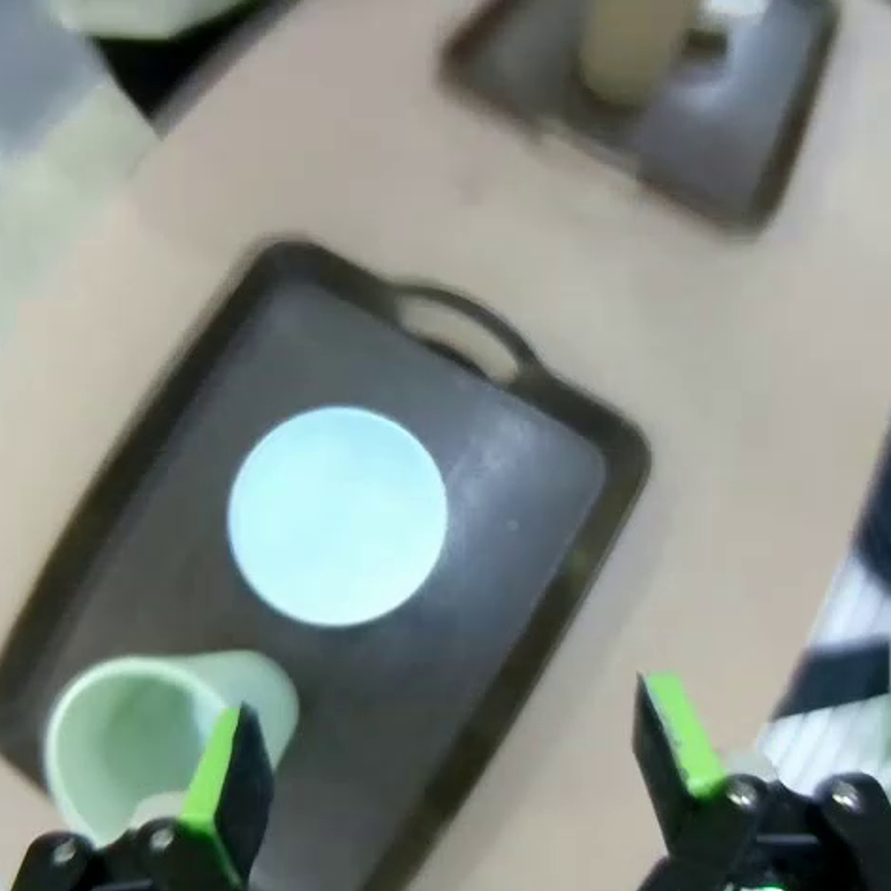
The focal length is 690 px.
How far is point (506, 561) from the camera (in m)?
0.401
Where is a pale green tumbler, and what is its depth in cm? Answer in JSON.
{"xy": [148, 737], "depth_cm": 31.2}
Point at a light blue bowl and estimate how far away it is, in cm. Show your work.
Location: (338, 514)
Opposite edges: (227, 516), (448, 516)
Apparent size = 448 - 227 = 221 px
Actual size ~ 11.6 cm
Depth = focal length * actual size / apparent size = 690 * 11.6 / 221 = 36.2 cm
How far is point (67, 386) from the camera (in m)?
0.423
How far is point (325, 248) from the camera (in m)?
0.415
